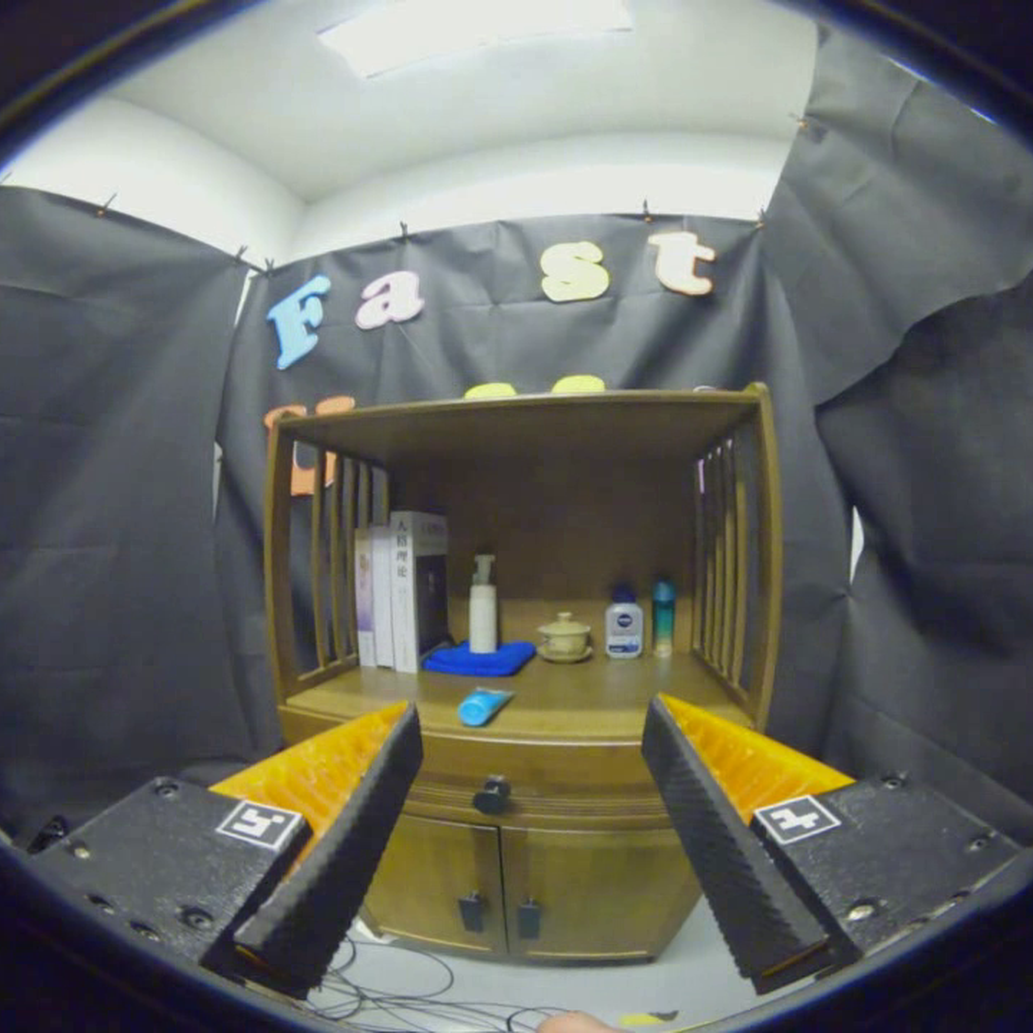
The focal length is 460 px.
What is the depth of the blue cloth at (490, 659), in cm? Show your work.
Physical size ≈ 15.9 cm
Edges: (423, 661), (529, 658)
Size in pixels = sqrt((529 - 423)^2 + (661 - 658)^2) = 106 px
Distance = focal length * physical size / size in pixels = 460 * 15.9 / 106 = 69.0 cm
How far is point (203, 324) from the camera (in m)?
1.057
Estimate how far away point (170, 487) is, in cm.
96.6
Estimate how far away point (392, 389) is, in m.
1.230
